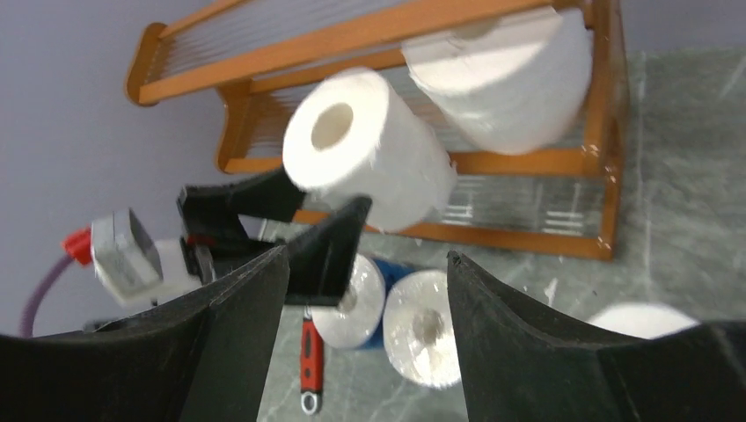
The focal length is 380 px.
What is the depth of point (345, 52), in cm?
26.1
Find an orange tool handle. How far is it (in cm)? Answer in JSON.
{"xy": [311, 347], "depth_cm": 56.0}
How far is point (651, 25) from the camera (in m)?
0.385
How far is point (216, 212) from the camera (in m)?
0.327
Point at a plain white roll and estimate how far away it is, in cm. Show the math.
Location: (418, 323)
Edge pixels: (410, 274), (425, 385)
Span in pixels = √((425 − 410)² + (385 − 274)²) = 112 px
Real span ≈ 10.6 cm
Distance = focal length × real span / span in pixels = 380 × 10.6 / 112 = 36.0 cm
